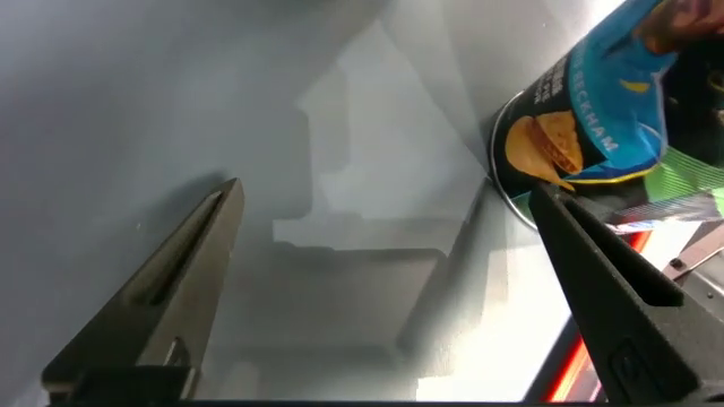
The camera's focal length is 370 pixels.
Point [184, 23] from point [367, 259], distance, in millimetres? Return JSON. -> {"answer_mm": 122}
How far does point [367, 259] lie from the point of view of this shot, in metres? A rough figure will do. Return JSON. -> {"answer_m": 0.14}
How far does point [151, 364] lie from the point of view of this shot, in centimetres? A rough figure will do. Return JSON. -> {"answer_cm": 7}
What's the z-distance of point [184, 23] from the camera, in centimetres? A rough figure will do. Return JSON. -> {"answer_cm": 15}
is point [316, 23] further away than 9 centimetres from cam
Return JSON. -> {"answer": true}
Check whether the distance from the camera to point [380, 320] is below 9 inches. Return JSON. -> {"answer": true}
